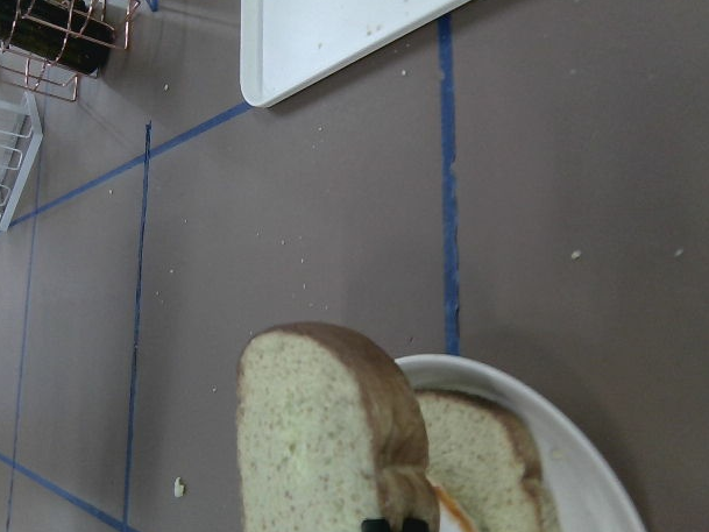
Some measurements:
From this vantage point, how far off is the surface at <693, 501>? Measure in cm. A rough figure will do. 22 centimeters
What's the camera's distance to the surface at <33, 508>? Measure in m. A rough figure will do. 0.75 meters
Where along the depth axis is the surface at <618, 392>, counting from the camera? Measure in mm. 241 millimeters
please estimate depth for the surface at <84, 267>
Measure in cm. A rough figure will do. 70 centimeters
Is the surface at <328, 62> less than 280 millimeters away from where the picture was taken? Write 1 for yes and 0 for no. 0
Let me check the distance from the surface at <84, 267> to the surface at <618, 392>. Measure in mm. 664 millimeters
